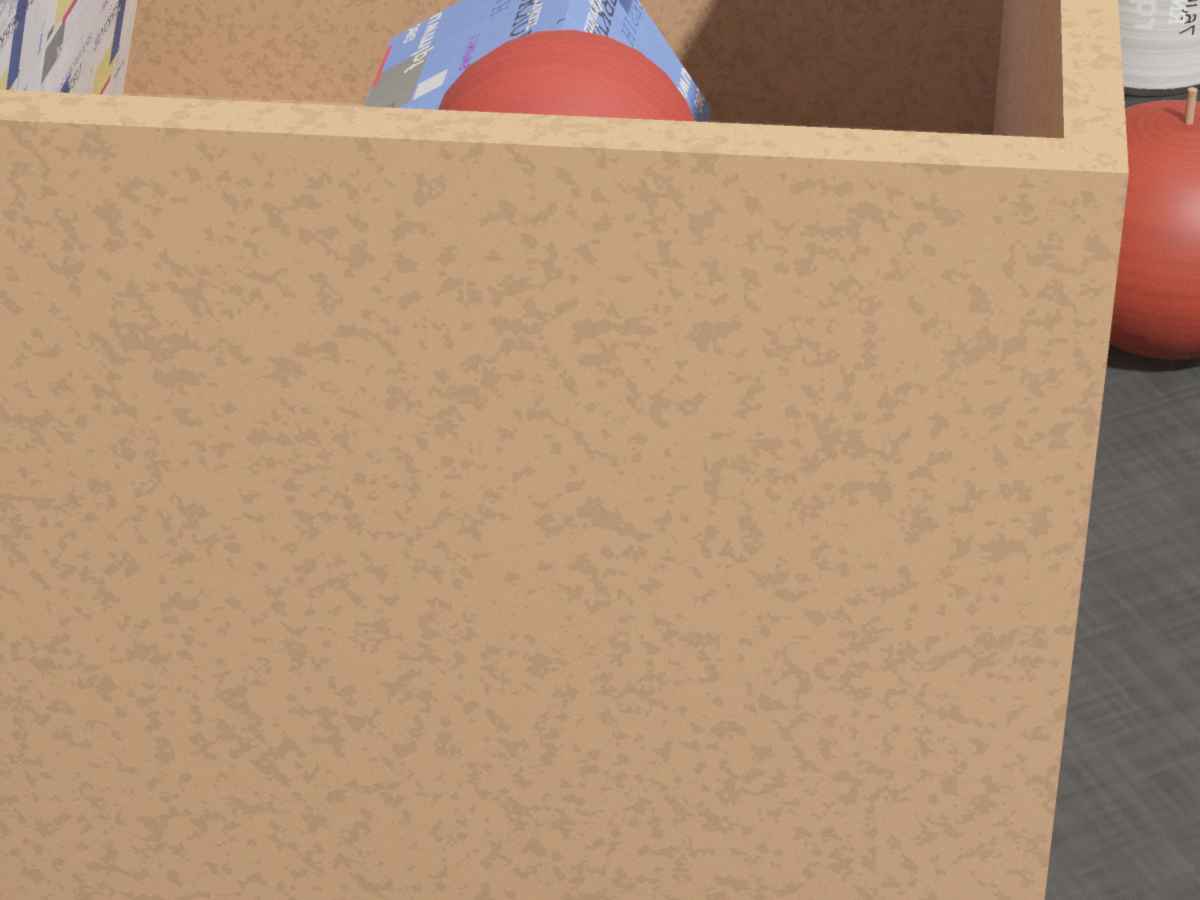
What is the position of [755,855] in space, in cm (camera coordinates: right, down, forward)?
(3.0, 7.9, 50.5)

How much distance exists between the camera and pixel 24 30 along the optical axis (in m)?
0.659

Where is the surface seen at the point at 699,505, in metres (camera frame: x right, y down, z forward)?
(0.017, 0.010, 0.455)

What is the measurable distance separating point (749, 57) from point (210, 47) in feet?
0.589

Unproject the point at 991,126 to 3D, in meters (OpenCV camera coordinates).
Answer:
(0.127, -0.105, 0.843)

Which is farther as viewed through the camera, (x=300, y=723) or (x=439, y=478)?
(x=300, y=723)

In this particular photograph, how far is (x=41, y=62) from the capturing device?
0.691m

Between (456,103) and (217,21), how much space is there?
303mm

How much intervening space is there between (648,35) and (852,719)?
0.331 m

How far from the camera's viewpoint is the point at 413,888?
1.716 feet

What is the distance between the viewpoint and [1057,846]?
0.592m

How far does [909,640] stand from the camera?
467 mm

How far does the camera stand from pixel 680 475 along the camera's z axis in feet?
1.480

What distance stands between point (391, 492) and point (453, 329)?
0.126ft

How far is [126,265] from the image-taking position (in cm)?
44.0

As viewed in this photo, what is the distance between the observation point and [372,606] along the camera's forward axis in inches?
18.85

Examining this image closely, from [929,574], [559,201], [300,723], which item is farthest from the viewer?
[300,723]

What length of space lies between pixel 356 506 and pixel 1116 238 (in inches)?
5.64

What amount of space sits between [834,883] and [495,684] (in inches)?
3.13

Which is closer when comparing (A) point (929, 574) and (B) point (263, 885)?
(A) point (929, 574)

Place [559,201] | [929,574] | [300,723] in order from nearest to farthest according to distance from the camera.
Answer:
[559,201] < [929,574] < [300,723]

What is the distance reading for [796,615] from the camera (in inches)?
18.38
